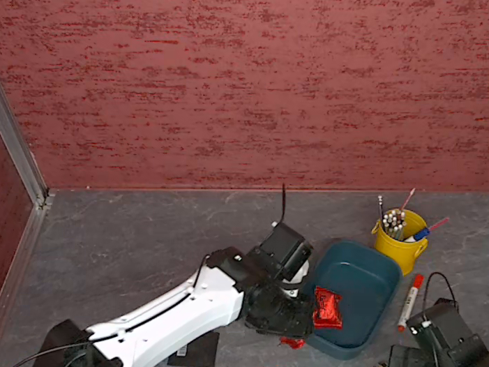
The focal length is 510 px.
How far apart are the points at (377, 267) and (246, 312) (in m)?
0.506
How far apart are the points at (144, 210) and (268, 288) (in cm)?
65.8
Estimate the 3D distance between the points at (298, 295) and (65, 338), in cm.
38.3
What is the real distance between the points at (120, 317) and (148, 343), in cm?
4.4
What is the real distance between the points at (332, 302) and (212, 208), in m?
0.388
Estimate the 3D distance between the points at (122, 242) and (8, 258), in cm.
26.5
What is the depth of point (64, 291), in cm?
105.5
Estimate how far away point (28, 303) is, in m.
1.042
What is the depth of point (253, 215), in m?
1.202
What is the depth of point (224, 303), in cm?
59.4
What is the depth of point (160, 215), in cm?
119.1
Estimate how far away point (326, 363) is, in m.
0.953
